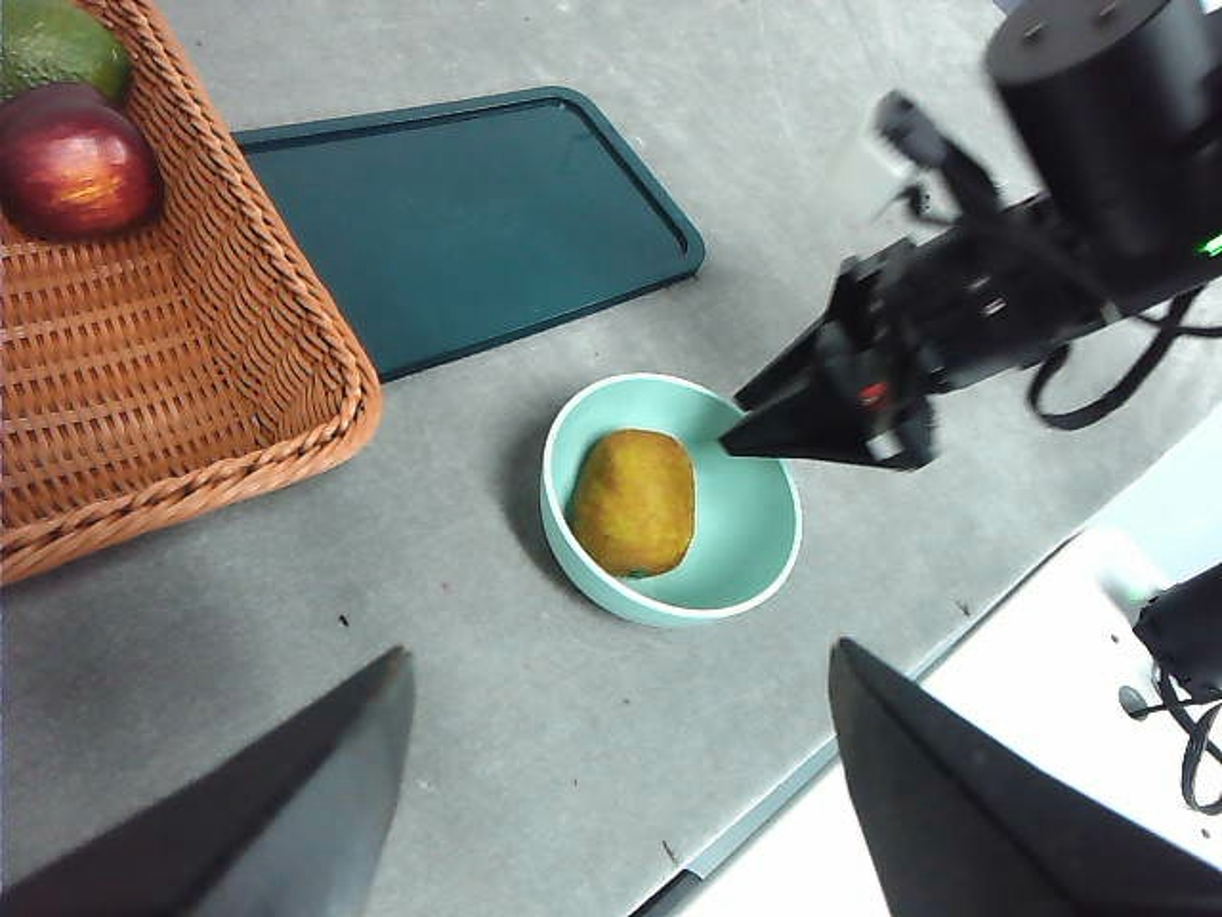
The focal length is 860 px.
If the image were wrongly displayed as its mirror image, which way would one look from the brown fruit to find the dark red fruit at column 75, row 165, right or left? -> right
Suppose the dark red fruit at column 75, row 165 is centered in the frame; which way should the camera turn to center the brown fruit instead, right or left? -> right
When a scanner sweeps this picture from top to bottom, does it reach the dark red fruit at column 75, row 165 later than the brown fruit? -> no
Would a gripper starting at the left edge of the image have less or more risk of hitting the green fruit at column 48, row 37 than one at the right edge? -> more
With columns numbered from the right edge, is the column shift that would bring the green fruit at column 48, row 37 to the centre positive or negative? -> negative
